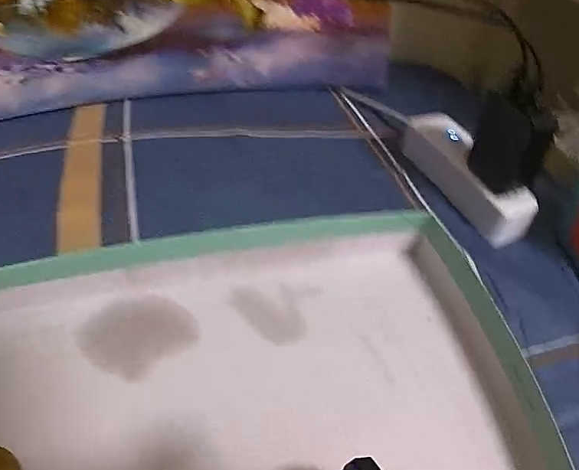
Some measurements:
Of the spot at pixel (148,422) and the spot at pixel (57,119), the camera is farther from the spot at pixel (57,119).
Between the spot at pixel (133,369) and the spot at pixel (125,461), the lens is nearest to the spot at pixel (125,461).
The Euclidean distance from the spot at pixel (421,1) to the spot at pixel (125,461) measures 556 millimeters.
